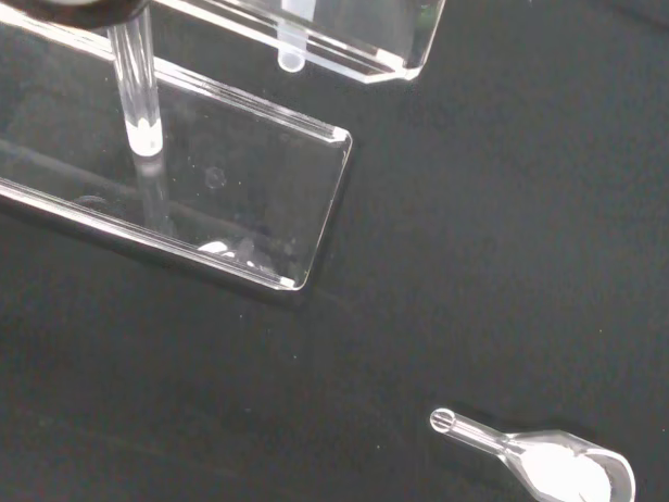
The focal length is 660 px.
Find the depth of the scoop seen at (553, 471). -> 32.9 centimetres
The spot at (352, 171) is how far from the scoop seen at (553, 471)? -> 18.6 centimetres
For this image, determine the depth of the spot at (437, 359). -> 34.4 centimetres
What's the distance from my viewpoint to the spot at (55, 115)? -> 34.3 centimetres
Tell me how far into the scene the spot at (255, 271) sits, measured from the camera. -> 33.8 centimetres
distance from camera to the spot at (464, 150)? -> 38.6 centimetres
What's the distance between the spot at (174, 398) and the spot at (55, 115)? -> 15.7 centimetres
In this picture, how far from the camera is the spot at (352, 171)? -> 36.8 centimetres
